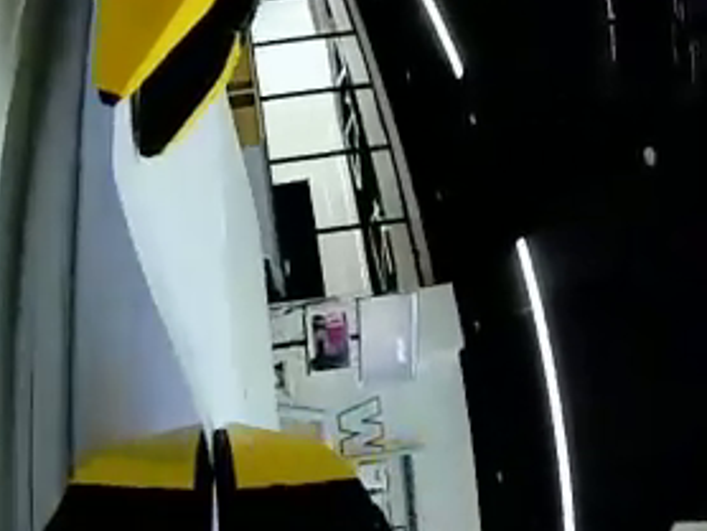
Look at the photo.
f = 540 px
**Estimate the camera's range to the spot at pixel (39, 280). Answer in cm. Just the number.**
9

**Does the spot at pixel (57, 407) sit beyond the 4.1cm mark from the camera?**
yes

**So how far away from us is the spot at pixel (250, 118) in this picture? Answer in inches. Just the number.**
218

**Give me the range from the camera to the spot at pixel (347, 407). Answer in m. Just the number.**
5.38

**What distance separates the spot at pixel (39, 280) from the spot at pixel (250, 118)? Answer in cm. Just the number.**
576

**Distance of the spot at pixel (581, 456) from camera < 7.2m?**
yes

